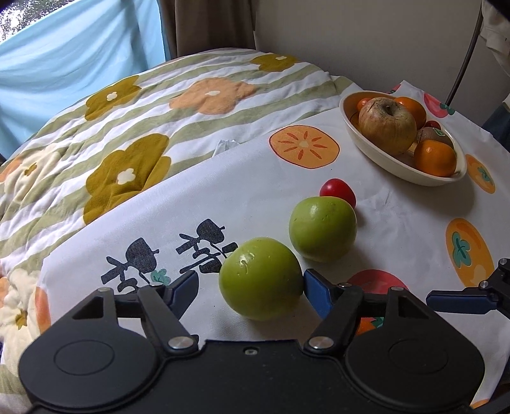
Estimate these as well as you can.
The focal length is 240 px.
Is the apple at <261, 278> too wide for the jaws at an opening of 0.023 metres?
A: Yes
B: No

A

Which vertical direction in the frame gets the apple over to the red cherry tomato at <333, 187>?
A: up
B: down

A

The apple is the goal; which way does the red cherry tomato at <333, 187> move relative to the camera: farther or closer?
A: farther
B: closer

B

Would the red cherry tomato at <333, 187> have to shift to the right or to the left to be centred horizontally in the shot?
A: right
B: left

B

